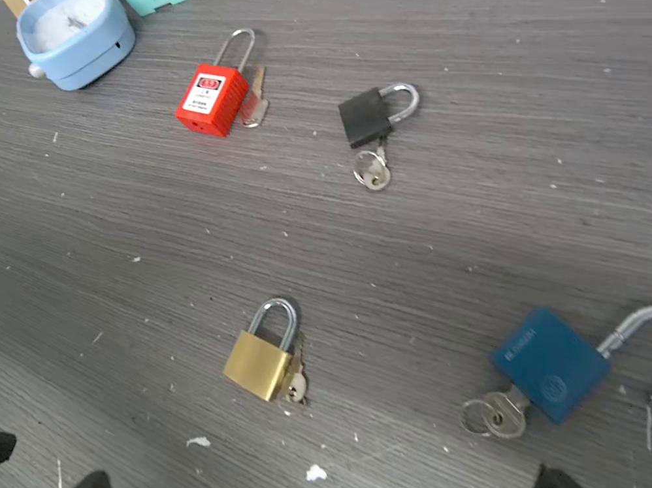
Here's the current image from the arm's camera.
With the blue padlock @ (553, 366) as reference, answer right or left: where is the black padlock @ (370, 122) in the image? -> left
The red padlock @ (208, 109) remains still. In the picture, must the blue padlock @ (553, 366) travel down or up to get to it? -> up
Is the big gold padlock @ (257, 364) small enough across to fit between gripper fingers set to 1.5 centimetres? Write 1 for yes and 0 for no. -> 0
right or left: where does the big gold padlock @ (257, 364) have to go to get to the blue padlock @ (553, 366)? -> right
If we moved the red padlock @ (208, 109) instead of the camera, which way sideways would it need to go to be horizontally centred in the photo? -> right
Against the blue padlock @ (553, 366) as a reference, what is the depth of the red padlock @ (208, 109) relative to the camera? Answer farther or closer. -> farther
